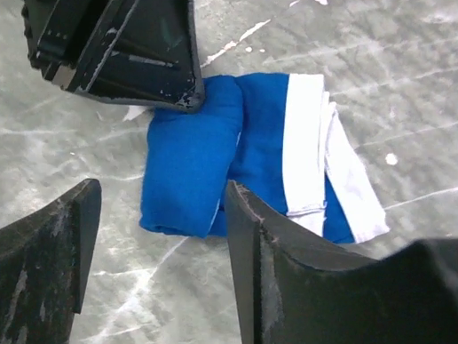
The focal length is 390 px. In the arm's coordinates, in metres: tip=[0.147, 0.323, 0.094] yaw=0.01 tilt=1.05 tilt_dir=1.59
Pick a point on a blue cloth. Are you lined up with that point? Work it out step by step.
Blue cloth: at (214, 147)
Where the gripper would land if lowered straight down: (168, 195)
Gap right in the picture ≈ 0.024 m
Gap up in the picture ≈ 0.025 m
Picture right, in the arm's axes = (cos(yaw), sin(yaw)) = (cos(0.01), sin(0.01)) = (1.000, 0.010)
Picture up, in the arm's axes = (-sin(yaw), cos(yaw)) = (-0.010, 1.000)
Move = gap right × picture right + gap up × picture up = 0.024 × (1.000, 0.010) + 0.025 × (-0.010, 1.000) = (0.024, 0.025) m
New position = tip + move = (0.147, 0.323) + (0.024, 0.025) = (0.171, 0.348) m
Distance to move = √(0.024² + 0.025²) = 0.035 m
Lined up (within 0.02 m)? 0.035 ≥ 0.02, so no
